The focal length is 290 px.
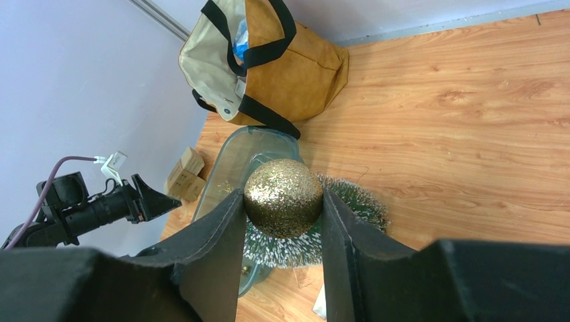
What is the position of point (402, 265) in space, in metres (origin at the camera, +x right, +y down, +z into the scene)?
(0.018, 0.016, 0.043)

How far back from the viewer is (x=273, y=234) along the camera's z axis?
0.429 ft

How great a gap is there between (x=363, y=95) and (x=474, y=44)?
219 mm

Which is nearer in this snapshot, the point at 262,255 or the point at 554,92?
the point at 262,255

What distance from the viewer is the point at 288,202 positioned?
0.409 feet

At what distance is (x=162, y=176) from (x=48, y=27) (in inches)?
19.36

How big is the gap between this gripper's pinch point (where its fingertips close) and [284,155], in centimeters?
56.0

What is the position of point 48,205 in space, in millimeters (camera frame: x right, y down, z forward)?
(-418, 83, 509)

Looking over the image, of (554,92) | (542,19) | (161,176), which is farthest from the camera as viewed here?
(161,176)

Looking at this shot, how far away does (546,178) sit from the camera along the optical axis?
40.0cm

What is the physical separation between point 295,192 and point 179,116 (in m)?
0.94

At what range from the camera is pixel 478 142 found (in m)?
0.47

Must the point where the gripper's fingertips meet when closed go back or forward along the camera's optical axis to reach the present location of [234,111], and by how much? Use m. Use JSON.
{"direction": "forward", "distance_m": 0.390}

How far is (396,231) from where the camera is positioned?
19.45 inches

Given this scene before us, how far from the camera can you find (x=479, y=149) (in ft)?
1.51

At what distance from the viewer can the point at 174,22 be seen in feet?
2.98

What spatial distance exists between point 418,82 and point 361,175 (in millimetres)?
216

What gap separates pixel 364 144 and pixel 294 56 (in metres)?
0.23

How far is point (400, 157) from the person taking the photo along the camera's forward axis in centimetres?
53.6

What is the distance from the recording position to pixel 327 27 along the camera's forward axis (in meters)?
0.72

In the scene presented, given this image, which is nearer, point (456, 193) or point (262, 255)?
point (262, 255)

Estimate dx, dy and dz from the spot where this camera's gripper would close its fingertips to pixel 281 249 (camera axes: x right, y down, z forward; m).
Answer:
(0.005, 0.060, 0.100)

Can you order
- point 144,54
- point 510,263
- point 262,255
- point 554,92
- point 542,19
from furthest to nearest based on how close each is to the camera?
point 144,54 → point 542,19 → point 554,92 → point 262,255 → point 510,263

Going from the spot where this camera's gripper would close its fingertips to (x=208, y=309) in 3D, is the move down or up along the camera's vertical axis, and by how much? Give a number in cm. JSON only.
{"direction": "down", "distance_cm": 1.9}

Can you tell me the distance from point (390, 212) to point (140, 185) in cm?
50.0

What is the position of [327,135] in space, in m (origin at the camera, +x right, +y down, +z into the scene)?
(0.104, -0.054, 0.657)
